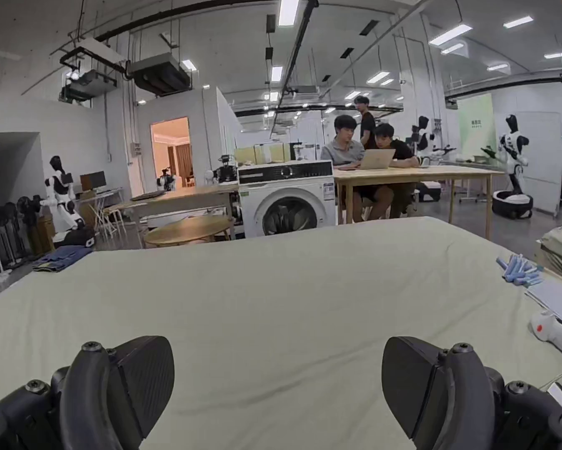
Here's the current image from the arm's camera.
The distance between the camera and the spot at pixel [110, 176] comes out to 4.9 meters.
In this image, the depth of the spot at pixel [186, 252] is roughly 0.9 meters.
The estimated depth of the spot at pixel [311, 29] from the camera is 5.7 meters.
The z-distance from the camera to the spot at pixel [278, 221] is 1.5 meters.
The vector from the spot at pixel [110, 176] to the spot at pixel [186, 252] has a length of 5.8 meters.
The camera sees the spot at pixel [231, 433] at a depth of 0.2 meters.
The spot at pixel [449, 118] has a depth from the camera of 5.0 meters.
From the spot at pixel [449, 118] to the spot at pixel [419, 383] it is 7.3 meters.
